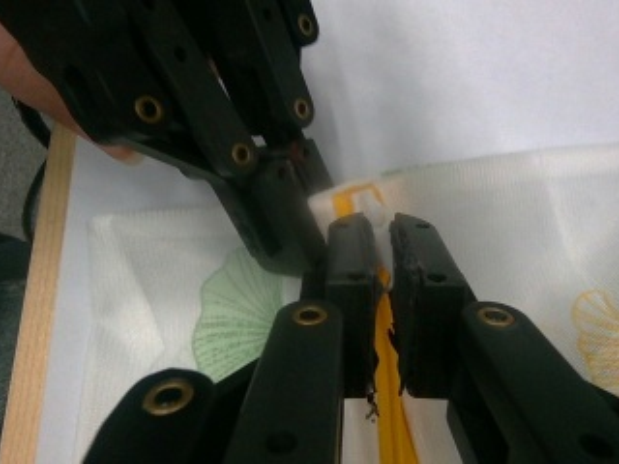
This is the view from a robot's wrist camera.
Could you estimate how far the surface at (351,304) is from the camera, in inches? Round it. 3
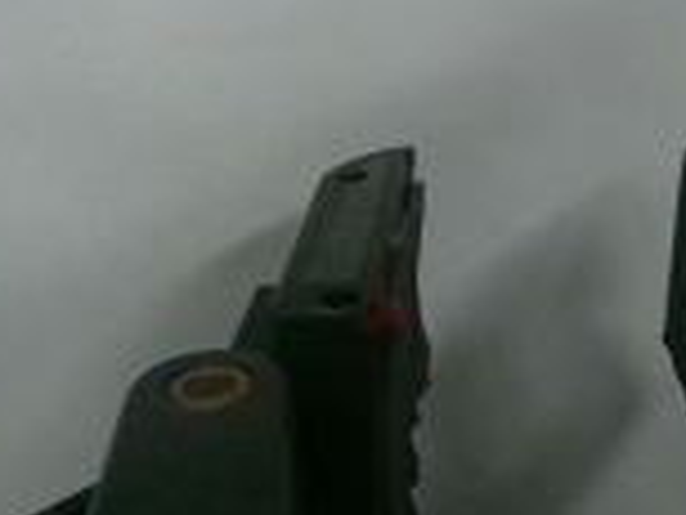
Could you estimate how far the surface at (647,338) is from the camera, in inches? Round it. 5
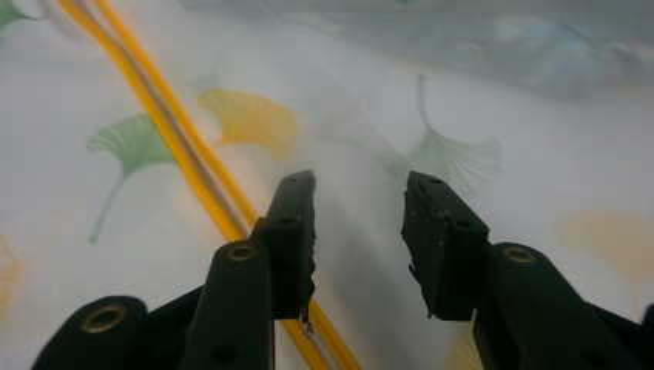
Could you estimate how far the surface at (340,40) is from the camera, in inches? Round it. 7
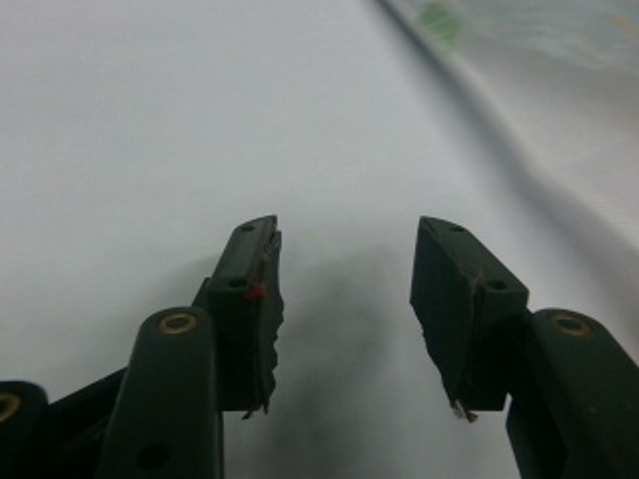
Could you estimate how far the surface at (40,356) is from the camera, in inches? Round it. 4
